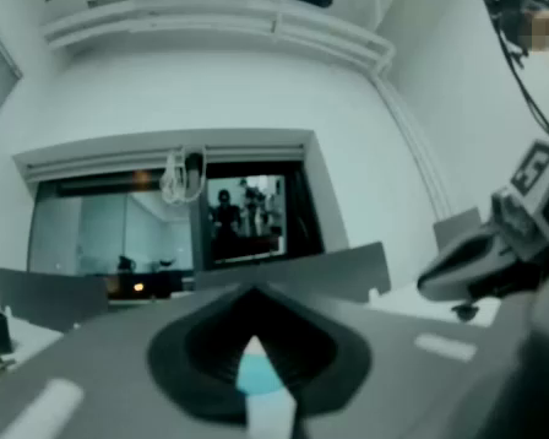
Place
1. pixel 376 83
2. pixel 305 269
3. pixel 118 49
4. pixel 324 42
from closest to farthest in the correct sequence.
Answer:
pixel 305 269 → pixel 118 49 → pixel 324 42 → pixel 376 83

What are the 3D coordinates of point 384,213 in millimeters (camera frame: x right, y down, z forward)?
(708, -21, 1122)

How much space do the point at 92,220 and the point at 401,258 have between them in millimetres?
2287

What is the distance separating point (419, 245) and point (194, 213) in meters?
1.536

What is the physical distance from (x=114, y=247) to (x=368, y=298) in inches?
65.82

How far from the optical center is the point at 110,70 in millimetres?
809

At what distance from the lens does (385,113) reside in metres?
1.539

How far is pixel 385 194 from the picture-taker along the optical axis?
1.177 metres

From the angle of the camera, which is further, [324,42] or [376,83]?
[376,83]

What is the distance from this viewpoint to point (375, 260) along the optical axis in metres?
0.778

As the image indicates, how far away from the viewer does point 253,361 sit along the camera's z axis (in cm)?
44.1

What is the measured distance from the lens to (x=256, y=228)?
1.435 meters

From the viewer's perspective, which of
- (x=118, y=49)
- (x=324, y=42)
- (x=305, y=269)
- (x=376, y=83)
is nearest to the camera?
(x=305, y=269)

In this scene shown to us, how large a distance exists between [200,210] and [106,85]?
47.04 inches

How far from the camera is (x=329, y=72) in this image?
4.819 feet

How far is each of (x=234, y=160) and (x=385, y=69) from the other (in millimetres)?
2120

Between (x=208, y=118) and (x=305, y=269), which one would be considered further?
(x=208, y=118)

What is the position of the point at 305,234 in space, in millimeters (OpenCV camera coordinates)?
(228, 113, 1352)

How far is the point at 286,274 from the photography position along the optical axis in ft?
2.212

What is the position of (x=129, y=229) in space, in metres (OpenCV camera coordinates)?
(-1.122, 0.113, 1.186)

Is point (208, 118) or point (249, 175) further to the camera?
point (249, 175)

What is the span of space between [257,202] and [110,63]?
176.0 centimetres

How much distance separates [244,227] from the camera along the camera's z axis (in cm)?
140.6
